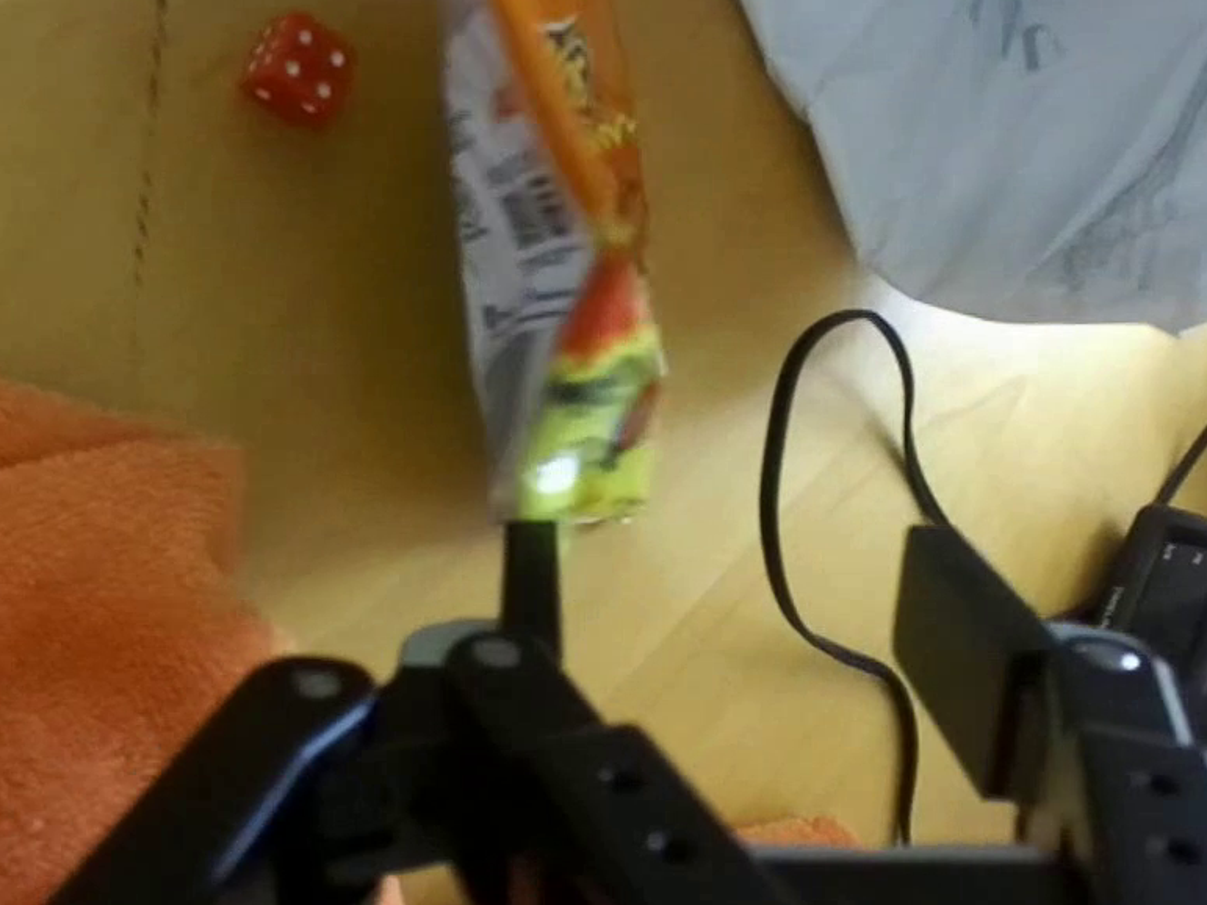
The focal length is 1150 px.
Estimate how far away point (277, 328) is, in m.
0.23
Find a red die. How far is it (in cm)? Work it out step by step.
Position in the image: (301, 68)
Edges: (256, 44), (347, 96)
Apparent size = √((347 − 256)² + (96 − 44)²) = 105 px
Physical size ≈ 1.9 cm
Distance = focal length × physical size / apparent size = 1150 × 1.9 / 105 = 20.8 cm
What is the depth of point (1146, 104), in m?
0.33
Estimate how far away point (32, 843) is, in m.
0.16
